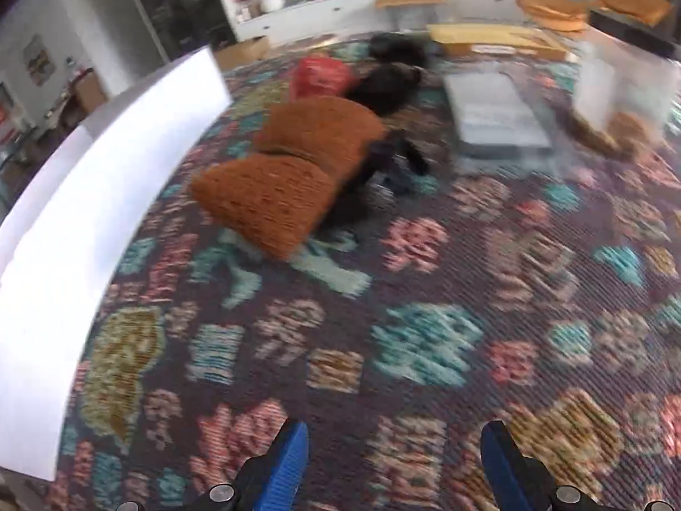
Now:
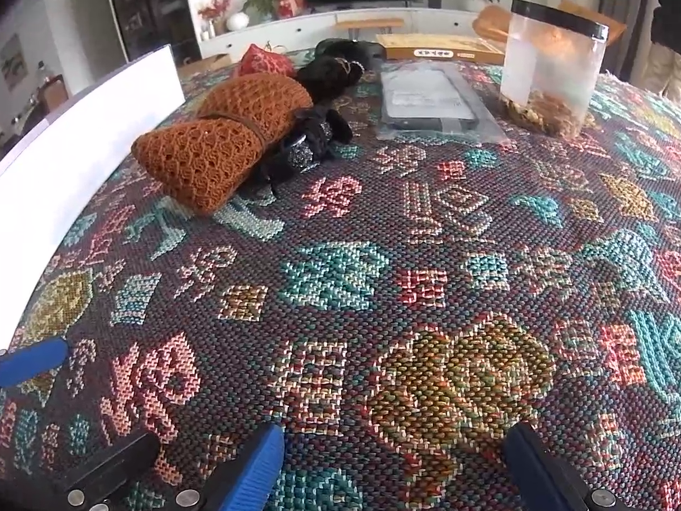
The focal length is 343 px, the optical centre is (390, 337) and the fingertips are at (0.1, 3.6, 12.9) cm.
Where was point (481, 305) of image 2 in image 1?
[565, 382]
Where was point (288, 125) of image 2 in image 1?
[361, 161]
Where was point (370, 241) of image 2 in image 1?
[460, 305]
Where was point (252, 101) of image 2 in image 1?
[318, 133]
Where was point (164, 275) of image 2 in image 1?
[244, 329]
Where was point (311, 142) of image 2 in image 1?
[388, 181]
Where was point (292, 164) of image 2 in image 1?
[369, 205]
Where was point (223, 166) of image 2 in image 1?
[297, 213]
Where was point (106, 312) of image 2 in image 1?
[184, 363]
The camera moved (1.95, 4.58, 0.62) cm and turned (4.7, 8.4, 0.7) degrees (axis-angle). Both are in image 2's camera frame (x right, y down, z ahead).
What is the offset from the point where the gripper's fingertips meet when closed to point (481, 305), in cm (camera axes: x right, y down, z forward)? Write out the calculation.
Match in image 1: (565, 382)
Lens distortion: large, but it mostly cancels out here
With the camera's turn undone = (565, 382) rotated by (-4.7, -8.4, -0.7) degrees = (508, 406)
Parallax in y = 406 - 305 = 101 px
Pixels from centre = 406 - 337 = 69 px
Depth = (focal length * move down - pixels from centre * move ahead) / parallax = (343 * 4.58 - 69 * 0.62) / 101 = (1570.94 - 42.78) / 101 = 1528.16 / 101 = 15.1 cm
Right of the camera = (x - centre x) * depth / focal length = (481 - 390) * 15.1 / 343 = 4.0 cm
Down from the camera = (y - centre y) * depth / focal length = (305 - 337) * 15.1 / 343 = -1.4 cm
Offset = (right, down, depth) - fingertips = (4.0, -1.4, 15.1) - (0.1, 3.6, 12.9) = (3.9, -5.0, 2.2) cm
Between the fingers? no
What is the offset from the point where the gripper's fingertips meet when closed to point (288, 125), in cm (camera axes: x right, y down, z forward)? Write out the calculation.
Match in image 1: (361, 161)
Lens distortion: too large to triangulate
Depth ≈ 18.4 cm
Right of the camera ≈ -6.6 cm
Down from the camera ≈ -13.7 cm
Offset = (right, down, depth) - fingertips = (-6.6, -13.7, 18.4) - (0.1, 3.6, 12.9) = (-6.7, -17.3, 5.5) cm
Between the fingers? no
